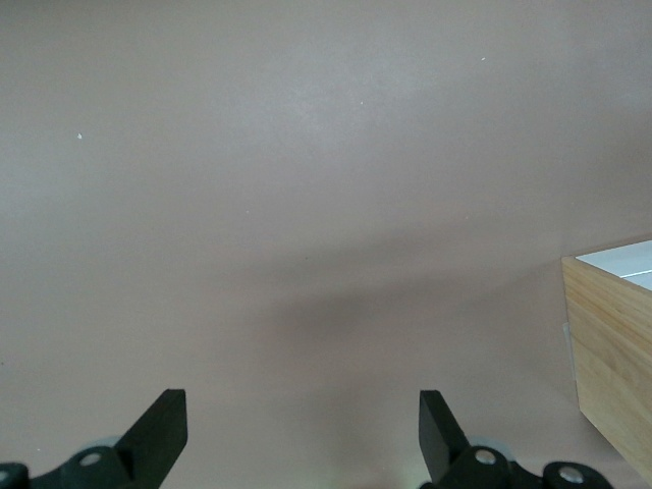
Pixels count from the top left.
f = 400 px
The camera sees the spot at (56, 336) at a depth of 61 cm.
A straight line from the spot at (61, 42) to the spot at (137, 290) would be 35 cm long.
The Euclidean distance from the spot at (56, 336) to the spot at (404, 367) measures 54 cm.
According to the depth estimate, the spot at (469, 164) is 53 cm from the camera.
